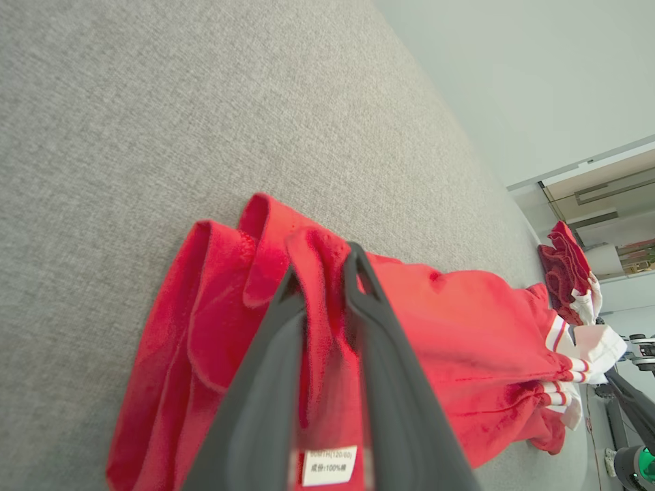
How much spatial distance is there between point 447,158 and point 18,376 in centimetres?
33.7

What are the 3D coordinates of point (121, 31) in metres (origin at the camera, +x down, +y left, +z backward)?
(-0.081, 0.078, -0.118)

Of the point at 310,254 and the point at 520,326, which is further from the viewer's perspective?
the point at 520,326

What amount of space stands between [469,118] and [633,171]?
328.2 cm

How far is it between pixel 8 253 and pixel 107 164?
0.04 meters

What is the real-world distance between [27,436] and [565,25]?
0.83 meters

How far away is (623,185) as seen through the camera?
3.06 m

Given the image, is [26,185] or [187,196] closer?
[26,185]

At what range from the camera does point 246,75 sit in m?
0.16

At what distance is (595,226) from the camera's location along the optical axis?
11.539ft

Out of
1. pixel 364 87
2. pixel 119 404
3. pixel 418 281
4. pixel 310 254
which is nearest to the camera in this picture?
pixel 310 254

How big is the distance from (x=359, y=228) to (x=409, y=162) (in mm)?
93

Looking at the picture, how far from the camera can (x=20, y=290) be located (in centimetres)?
9.2

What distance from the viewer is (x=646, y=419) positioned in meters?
0.28

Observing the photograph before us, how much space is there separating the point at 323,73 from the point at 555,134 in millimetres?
789

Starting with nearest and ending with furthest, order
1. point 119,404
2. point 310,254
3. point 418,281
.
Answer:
point 310,254
point 119,404
point 418,281

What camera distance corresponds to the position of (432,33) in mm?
610

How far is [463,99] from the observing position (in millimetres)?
721

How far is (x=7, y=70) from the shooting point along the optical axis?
3.67 inches

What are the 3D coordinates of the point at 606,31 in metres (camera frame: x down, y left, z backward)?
(-0.380, -0.495, -0.563)

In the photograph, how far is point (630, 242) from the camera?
11.740ft

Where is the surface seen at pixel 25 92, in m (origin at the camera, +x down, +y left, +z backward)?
(-0.048, 0.094, -0.096)

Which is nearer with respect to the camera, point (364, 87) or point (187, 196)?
point (187, 196)
